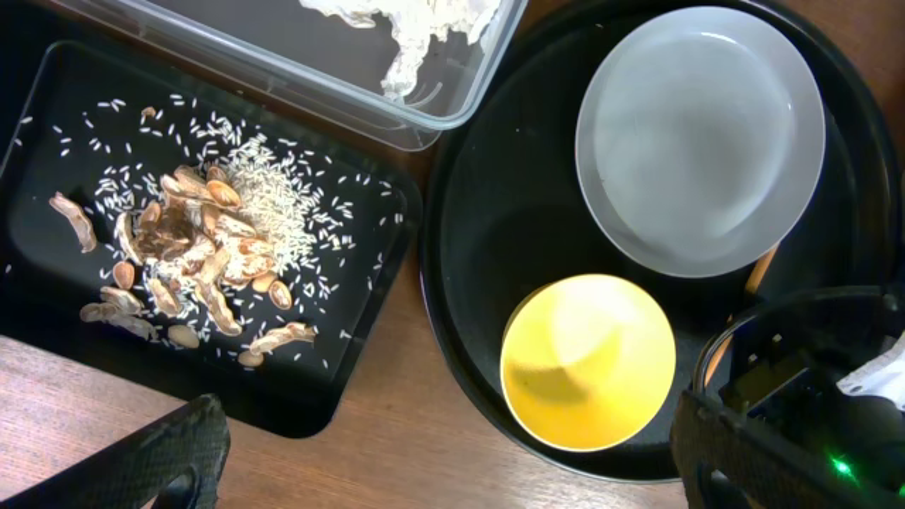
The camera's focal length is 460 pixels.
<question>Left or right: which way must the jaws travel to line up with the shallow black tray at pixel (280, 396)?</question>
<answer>The answer is left.</answer>
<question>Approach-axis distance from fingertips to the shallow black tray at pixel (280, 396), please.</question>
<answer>It's 0.176 m.</answer>
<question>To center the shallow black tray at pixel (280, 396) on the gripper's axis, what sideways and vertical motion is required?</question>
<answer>Move 0.123 m left and 0.160 m down.</answer>
